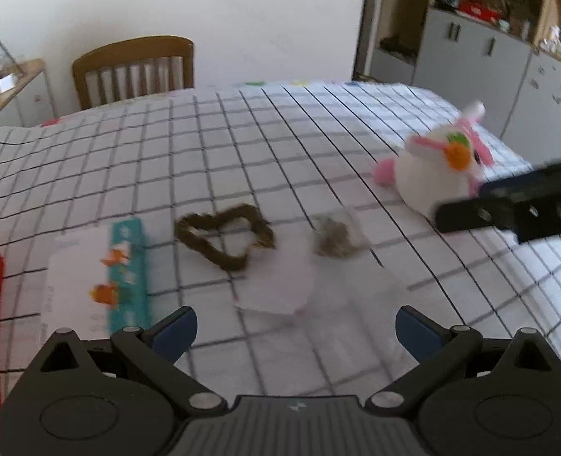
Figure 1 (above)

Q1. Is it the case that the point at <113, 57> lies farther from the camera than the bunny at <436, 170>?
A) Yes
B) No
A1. A

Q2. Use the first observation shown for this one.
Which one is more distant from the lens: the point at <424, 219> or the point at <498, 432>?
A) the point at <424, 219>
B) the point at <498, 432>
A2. A

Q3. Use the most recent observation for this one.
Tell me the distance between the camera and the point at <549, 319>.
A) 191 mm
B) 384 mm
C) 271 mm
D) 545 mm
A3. A

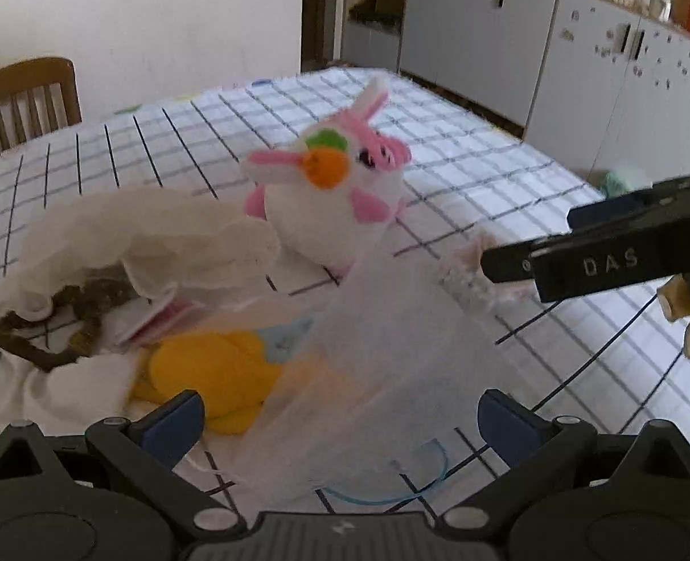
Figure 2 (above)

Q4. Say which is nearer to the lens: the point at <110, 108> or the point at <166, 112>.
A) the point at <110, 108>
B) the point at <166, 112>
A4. B

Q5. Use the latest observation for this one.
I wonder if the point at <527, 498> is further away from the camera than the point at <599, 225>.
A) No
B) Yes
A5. A

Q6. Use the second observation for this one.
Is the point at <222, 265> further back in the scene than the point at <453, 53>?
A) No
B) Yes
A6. A

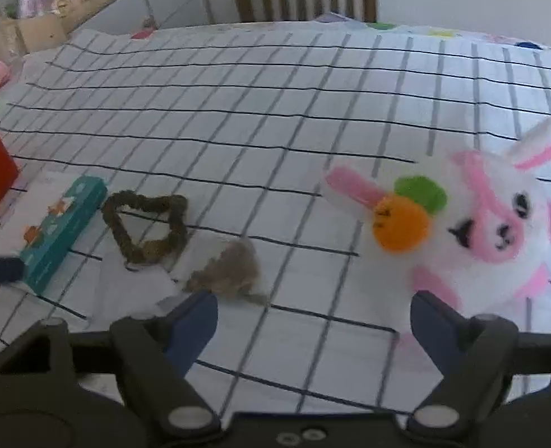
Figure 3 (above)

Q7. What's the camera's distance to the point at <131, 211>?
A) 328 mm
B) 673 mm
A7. A

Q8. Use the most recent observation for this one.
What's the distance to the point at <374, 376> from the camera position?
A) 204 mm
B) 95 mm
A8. A

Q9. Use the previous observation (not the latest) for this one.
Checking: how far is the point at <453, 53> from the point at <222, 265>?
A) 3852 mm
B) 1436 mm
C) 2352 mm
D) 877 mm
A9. C

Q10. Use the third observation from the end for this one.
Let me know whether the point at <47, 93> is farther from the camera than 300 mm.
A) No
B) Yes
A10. B

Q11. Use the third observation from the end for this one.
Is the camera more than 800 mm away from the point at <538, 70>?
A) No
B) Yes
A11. B

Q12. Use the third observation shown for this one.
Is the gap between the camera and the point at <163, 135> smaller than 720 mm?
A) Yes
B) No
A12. A

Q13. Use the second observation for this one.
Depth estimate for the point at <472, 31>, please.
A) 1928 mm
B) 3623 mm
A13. A

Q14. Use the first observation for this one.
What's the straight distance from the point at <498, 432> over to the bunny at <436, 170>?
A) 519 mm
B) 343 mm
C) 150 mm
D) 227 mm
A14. D

